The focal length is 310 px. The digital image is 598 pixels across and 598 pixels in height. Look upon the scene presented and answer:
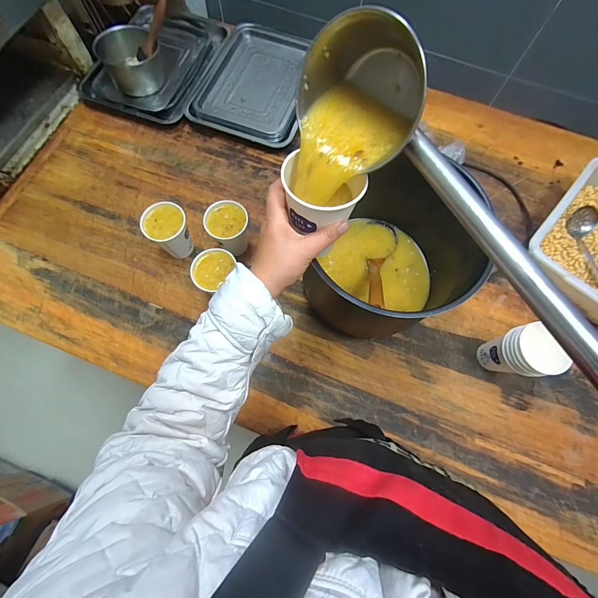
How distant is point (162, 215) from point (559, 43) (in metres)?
1.513

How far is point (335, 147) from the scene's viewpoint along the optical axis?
1.012 ft

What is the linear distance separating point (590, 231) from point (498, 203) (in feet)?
0.750

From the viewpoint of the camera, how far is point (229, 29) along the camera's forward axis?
0.931m

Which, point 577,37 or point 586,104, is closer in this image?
point 577,37

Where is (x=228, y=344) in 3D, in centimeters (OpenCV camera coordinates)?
(-7.1, 4.6, 31.8)

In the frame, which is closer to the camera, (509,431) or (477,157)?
(509,431)

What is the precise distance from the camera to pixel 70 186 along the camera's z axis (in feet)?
2.635

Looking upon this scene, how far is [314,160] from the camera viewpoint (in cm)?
31.2

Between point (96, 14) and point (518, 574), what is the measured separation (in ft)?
4.703

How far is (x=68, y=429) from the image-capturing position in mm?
1492

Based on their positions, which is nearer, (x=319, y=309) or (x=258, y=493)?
(x=258, y=493)

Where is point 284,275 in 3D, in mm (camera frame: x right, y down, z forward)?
(-15, -25, 330)

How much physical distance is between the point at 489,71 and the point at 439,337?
4.273 ft

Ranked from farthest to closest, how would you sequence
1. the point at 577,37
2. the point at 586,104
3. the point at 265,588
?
the point at 586,104 > the point at 577,37 > the point at 265,588

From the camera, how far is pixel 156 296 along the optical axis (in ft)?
2.341

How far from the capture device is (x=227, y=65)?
0.885 m

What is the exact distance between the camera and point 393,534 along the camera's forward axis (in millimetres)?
196

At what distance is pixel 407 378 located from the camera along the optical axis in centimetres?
66.4

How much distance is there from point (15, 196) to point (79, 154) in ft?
0.613

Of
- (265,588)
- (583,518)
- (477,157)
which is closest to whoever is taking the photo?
(265,588)

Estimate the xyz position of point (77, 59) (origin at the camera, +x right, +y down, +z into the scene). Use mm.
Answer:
(-594, -642, 843)

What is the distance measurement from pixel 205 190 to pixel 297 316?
40.6 centimetres
